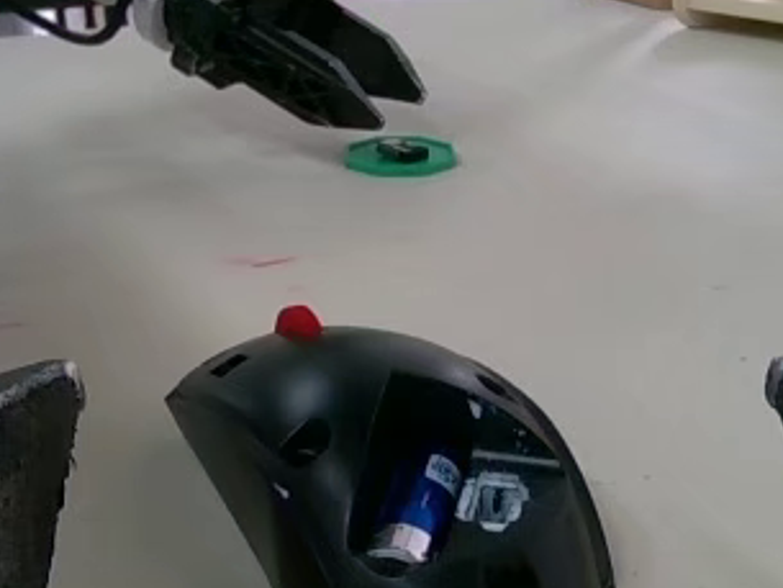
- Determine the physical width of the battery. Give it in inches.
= 0.4
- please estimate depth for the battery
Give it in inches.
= 6.9
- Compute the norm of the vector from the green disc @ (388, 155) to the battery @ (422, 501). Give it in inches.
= 10.6
